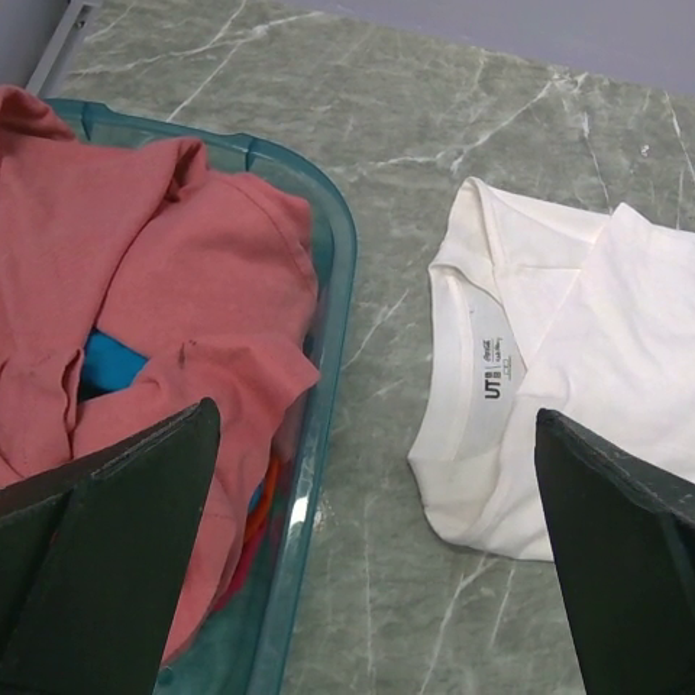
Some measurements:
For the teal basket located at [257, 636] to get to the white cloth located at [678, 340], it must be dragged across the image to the right.
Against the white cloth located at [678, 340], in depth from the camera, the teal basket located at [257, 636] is closer.
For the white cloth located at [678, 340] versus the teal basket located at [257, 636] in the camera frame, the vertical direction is up.
